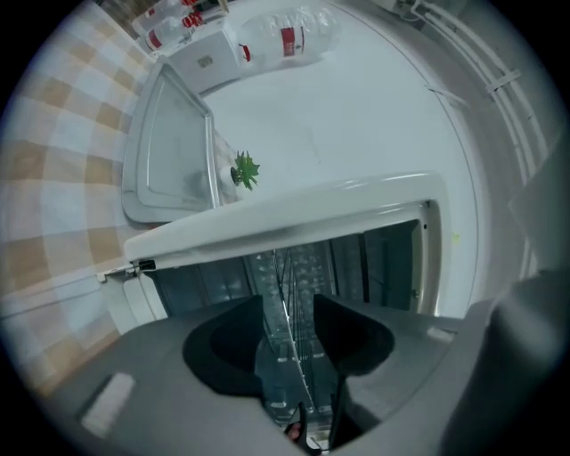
- baking tray pixel: <169, 151>
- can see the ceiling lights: NO
